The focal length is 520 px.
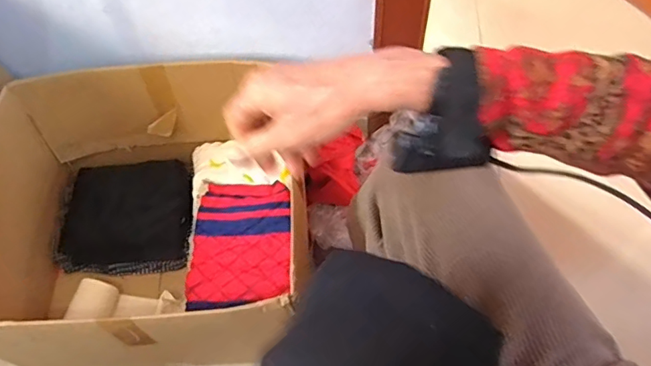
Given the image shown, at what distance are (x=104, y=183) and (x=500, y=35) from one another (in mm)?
946

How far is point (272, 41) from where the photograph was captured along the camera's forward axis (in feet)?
2.73

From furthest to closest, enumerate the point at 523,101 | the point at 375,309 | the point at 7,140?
the point at 7,140
the point at 523,101
the point at 375,309

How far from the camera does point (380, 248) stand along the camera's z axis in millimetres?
604

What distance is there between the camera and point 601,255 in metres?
0.95

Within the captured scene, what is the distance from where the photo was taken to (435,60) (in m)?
0.33

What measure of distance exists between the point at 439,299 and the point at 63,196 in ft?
2.95

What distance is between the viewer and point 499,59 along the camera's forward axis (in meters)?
0.32

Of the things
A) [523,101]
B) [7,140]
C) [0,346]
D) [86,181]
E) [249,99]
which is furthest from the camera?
[86,181]

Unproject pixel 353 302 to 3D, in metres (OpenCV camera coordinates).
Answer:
(0.014, 0.059, 0.256)

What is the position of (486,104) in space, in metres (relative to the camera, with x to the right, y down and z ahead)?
(0.100, -0.048, 0.321)

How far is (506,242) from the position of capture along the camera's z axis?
19.62 inches

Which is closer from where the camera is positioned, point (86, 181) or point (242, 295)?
point (242, 295)

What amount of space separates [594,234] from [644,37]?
0.55 meters

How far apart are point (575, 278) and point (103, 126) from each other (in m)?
0.96

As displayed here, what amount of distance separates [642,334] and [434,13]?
83.1cm

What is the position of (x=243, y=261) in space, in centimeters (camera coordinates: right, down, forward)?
(-13.9, 13.3, 87.4)

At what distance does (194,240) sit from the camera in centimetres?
90.5

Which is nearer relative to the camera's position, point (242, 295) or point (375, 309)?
point (375, 309)

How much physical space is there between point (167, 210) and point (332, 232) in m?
0.32

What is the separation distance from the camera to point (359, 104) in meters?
0.33

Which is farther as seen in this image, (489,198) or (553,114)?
(489,198)

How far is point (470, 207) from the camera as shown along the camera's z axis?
515 millimetres
